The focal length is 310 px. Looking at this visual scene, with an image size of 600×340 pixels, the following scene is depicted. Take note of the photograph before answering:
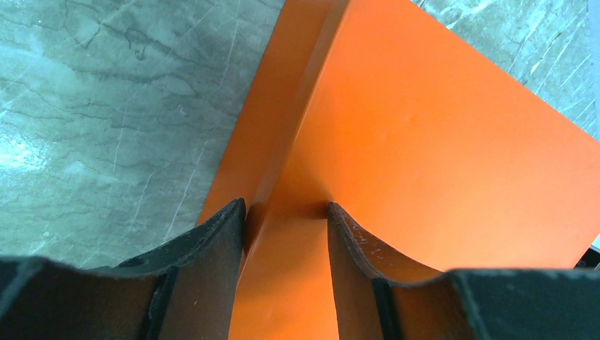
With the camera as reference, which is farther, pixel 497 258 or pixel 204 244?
pixel 497 258

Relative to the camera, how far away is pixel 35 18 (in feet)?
0.382

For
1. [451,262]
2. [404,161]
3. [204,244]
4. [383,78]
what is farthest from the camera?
[451,262]

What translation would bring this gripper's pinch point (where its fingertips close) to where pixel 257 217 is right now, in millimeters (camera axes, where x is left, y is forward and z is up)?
(14, -7, -4)

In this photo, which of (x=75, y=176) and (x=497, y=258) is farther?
(x=497, y=258)

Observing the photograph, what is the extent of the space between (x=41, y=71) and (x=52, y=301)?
12.8 centimetres

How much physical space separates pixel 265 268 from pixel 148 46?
118mm

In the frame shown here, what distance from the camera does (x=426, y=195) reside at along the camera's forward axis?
0.599 ft

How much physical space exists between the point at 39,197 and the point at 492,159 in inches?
10.12

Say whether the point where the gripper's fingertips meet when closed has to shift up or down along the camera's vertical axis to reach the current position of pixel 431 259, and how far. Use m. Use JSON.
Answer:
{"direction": "down", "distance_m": 0.043}

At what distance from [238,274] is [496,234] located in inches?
7.80

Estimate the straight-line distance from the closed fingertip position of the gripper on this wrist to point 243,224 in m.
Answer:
0.023

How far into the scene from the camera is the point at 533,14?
0.298m

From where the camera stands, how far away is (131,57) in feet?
0.454

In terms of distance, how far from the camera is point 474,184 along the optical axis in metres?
0.199

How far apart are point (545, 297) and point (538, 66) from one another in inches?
17.13

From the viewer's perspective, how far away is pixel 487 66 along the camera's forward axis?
168 millimetres

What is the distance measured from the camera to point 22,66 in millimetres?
121

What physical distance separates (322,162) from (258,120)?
4.5cm

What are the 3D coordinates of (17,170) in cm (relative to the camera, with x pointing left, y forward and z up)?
(12.7, 13.6, 0.1)

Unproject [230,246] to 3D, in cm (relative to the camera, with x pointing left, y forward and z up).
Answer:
(2.6, 11.5, -2.8)

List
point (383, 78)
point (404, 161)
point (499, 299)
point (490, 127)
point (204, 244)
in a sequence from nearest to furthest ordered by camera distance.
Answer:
1. point (499, 299)
2. point (204, 244)
3. point (383, 78)
4. point (404, 161)
5. point (490, 127)

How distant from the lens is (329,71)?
12.7cm

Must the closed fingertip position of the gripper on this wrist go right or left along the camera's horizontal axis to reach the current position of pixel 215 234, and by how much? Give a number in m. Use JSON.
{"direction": "left", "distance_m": 0.021}

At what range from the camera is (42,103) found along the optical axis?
0.424 feet

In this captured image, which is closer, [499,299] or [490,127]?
[499,299]

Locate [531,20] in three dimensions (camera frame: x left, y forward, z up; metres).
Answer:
(-0.232, 0.301, 0.150)
